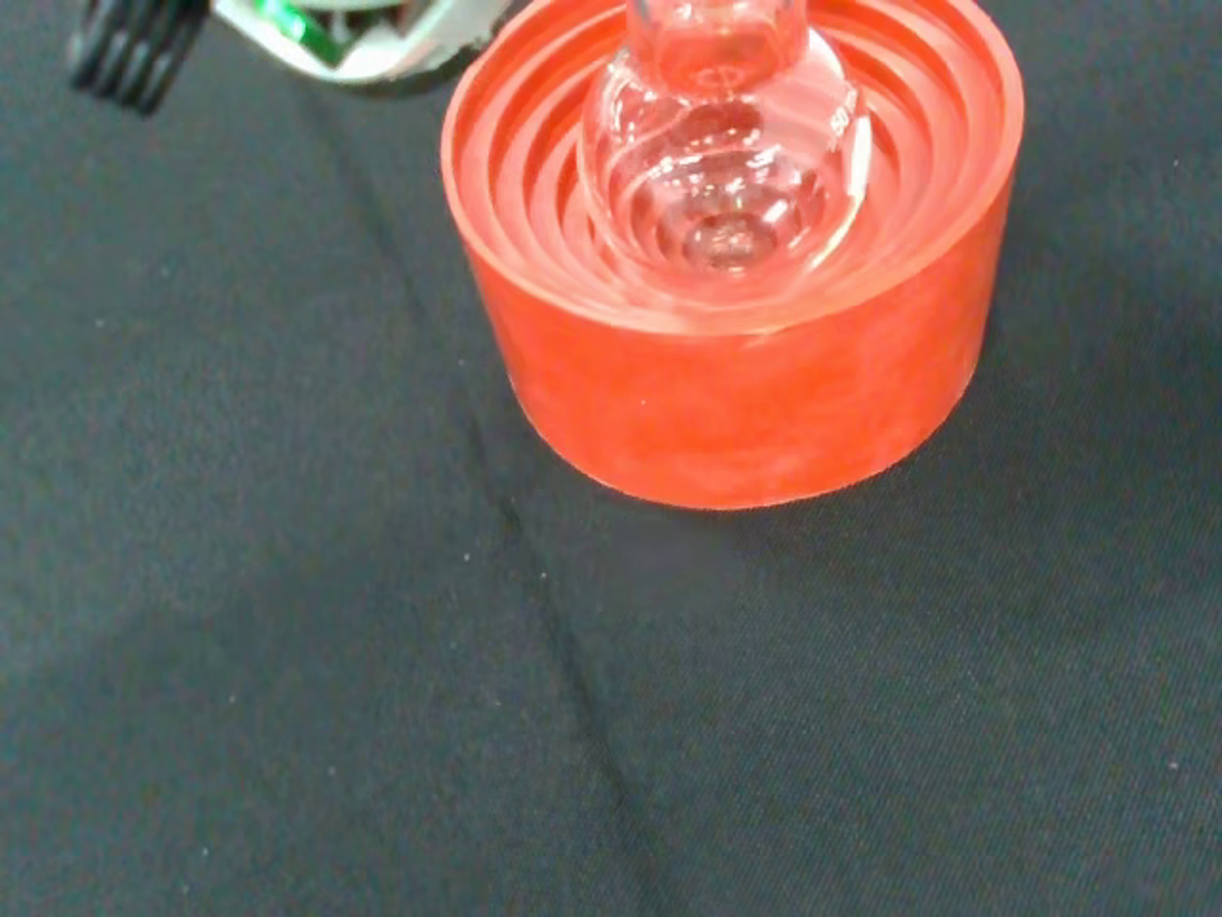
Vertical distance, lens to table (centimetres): 18
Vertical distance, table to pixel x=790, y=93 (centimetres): 6
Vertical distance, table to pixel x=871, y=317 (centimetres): 4
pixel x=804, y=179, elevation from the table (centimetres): 4
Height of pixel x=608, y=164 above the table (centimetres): 5
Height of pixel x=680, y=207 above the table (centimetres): 4
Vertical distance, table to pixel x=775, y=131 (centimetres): 5
